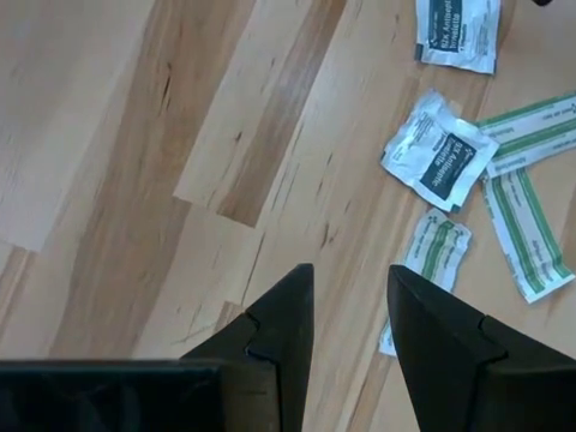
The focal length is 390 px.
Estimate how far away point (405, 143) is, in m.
0.220
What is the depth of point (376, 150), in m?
0.219
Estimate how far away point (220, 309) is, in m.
0.199
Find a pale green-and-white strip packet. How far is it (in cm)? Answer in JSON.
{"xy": [541, 271], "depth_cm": 24.0}
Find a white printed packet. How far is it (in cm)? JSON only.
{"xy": [439, 150], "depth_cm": 22.3}
